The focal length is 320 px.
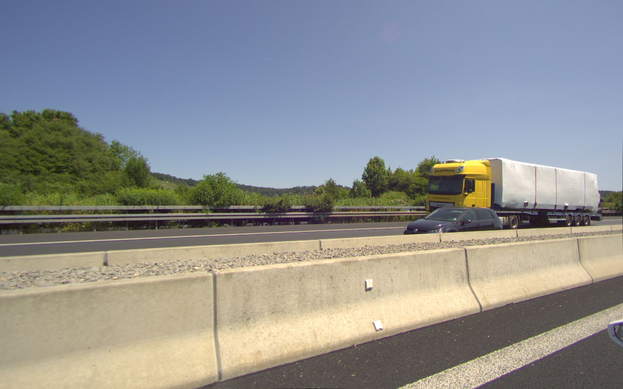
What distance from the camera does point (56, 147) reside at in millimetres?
34810

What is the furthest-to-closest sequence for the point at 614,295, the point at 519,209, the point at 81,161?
the point at 81,161 > the point at 519,209 > the point at 614,295

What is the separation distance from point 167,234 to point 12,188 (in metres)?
8.23

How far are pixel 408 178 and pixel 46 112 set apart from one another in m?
56.8

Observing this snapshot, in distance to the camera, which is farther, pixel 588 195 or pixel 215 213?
pixel 588 195

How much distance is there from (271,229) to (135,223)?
24.6ft

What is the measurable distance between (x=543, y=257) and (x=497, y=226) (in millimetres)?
4079

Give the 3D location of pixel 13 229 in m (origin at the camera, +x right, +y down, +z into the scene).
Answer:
(-14.27, 1.47, 15.17)

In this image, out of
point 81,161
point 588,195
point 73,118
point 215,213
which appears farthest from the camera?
point 73,118

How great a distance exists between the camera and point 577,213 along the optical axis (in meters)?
24.0

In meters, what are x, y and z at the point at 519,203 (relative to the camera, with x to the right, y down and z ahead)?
(12.80, 0.39, 19.93)

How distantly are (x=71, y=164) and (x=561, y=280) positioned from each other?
4289cm

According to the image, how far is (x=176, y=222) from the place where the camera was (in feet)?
57.8

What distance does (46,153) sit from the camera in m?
33.7

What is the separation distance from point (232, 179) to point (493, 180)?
1539cm

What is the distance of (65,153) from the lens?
3457cm

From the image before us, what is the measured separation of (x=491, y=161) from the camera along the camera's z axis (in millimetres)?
18767

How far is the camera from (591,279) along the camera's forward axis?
6062 millimetres

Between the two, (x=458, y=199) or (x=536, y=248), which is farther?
(x=458, y=199)

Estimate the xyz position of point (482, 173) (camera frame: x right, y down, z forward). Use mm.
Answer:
(9468, -1253, 17960)

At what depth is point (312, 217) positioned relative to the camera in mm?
21126

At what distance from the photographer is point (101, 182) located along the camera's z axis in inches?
1435

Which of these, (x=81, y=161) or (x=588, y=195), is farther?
(x=81, y=161)
